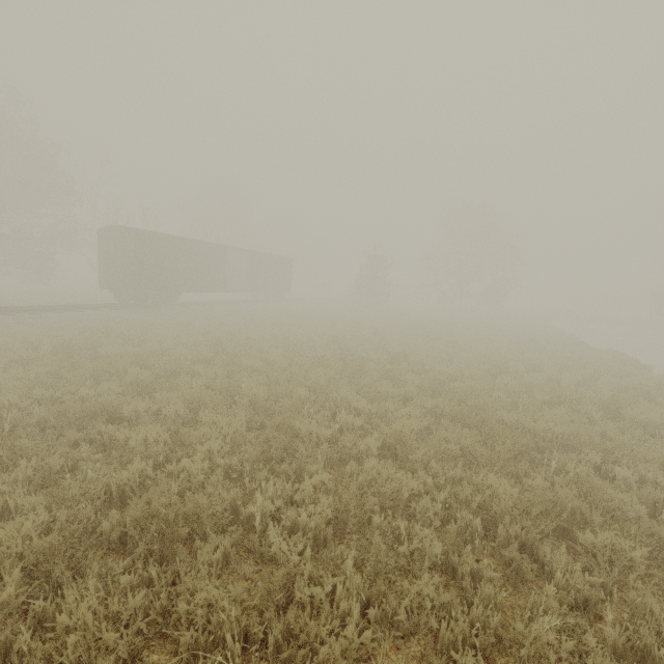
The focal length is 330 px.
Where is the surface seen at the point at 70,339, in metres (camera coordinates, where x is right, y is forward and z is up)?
(-9.72, 12.31, -0.29)

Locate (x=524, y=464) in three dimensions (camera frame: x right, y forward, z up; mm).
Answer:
(3265, 5633, -2244)

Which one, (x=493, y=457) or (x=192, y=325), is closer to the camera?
(x=493, y=457)

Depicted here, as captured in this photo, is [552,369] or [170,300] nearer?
[552,369]

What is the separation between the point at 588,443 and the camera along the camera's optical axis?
596 cm

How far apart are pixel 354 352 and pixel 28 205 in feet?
106

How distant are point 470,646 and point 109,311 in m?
20.7

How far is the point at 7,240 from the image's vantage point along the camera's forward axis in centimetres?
2569

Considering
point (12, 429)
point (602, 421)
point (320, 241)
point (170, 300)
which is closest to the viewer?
point (12, 429)

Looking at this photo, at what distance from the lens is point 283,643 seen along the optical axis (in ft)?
9.13

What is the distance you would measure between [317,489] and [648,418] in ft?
25.0

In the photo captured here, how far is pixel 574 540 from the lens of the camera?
13.8 feet

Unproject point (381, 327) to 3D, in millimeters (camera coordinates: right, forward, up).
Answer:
(3277, 22078, 310)

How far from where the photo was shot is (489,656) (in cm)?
285

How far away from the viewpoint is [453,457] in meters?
6.23

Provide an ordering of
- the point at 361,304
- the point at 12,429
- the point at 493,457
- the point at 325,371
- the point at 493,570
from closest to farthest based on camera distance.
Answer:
1. the point at 493,570
2. the point at 493,457
3. the point at 12,429
4. the point at 325,371
5. the point at 361,304

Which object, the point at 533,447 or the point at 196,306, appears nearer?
the point at 533,447

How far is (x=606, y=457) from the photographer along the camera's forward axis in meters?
5.80

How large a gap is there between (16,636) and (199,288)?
2377cm

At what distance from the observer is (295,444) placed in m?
5.52

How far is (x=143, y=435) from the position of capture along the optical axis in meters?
5.21

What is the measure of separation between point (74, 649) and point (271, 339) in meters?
12.9
